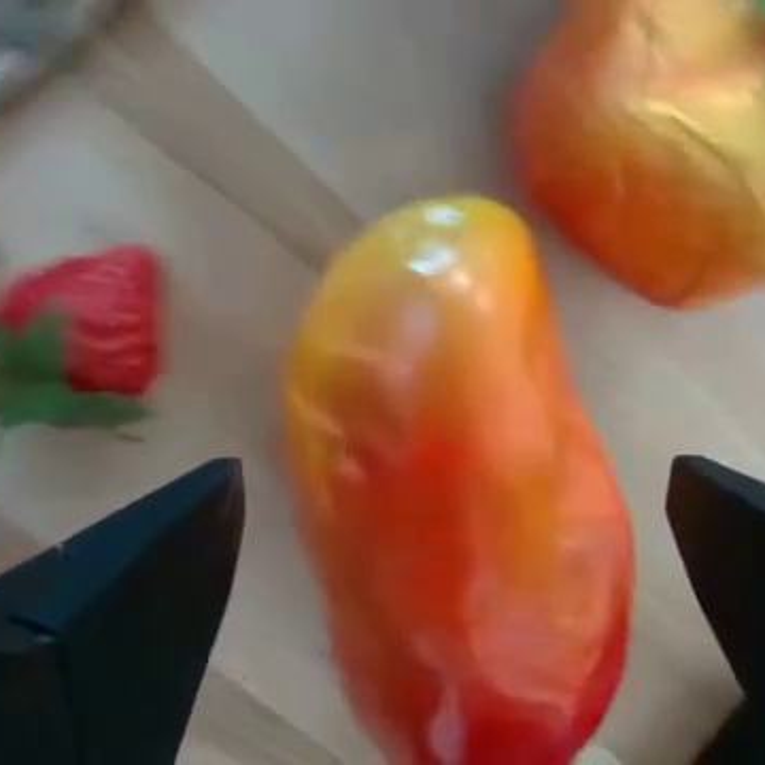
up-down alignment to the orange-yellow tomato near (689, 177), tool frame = up 5 cm
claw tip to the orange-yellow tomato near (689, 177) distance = 6 cm
